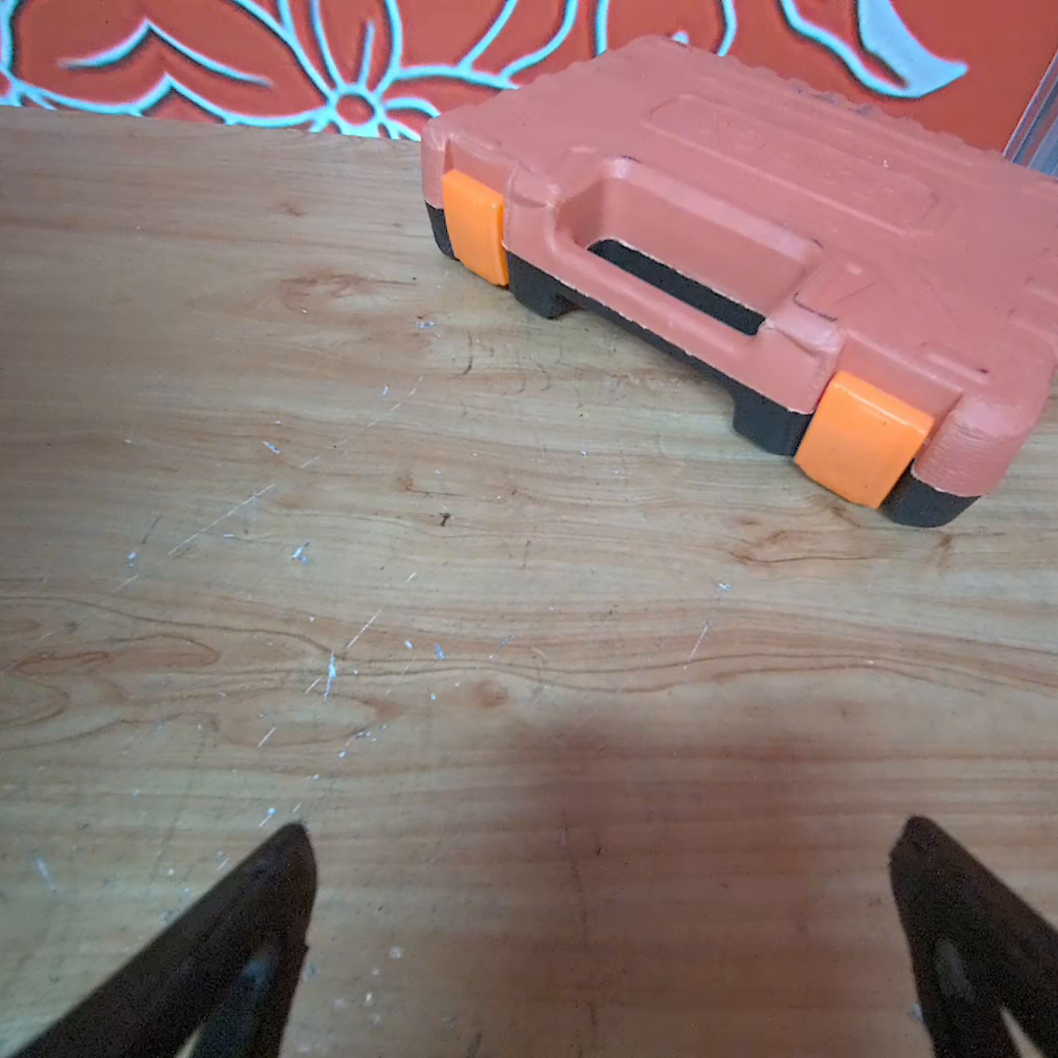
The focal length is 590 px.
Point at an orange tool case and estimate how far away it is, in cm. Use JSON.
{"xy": [834, 255], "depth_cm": 22.6}
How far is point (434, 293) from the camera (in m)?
0.290
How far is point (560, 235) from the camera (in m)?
0.246
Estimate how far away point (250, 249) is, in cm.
30.1
